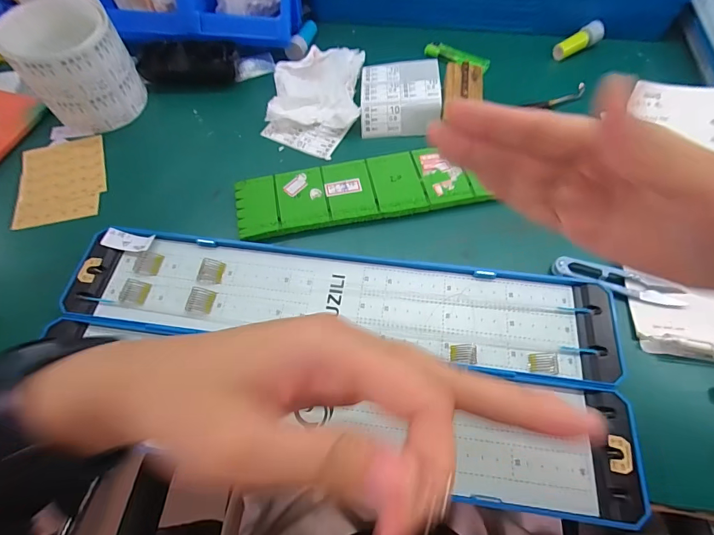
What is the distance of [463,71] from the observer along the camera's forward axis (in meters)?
0.428

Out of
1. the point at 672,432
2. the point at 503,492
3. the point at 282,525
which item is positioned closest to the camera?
the point at 503,492

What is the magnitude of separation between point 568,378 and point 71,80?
516mm

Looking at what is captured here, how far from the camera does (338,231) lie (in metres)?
0.362

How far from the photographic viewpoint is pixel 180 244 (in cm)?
35.0

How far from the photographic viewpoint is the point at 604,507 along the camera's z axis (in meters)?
0.245

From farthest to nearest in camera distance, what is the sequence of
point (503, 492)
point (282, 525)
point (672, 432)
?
1. point (282, 525)
2. point (672, 432)
3. point (503, 492)

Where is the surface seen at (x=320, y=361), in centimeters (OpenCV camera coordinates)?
(-1.1, 2.9, 11.9)

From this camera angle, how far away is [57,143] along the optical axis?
0.431m

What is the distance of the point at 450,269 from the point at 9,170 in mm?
472

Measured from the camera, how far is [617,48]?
1.609 feet

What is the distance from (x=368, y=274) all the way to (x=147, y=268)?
19.4 centimetres

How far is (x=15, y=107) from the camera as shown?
45.2cm

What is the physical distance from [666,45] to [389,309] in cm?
50.5

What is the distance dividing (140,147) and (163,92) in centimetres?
9.0

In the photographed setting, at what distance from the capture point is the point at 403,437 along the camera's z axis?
10.9 cm

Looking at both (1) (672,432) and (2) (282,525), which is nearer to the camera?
(1) (672,432)

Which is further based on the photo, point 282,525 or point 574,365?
point 282,525

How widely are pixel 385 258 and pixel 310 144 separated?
0.163 meters

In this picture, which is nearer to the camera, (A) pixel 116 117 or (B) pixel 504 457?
(B) pixel 504 457

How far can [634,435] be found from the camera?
26.3cm

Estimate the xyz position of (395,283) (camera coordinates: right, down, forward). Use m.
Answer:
(0.033, 0.014, 0.333)

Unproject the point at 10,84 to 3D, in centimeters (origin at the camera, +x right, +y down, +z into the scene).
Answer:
(-41.3, -21.8, 47.4)
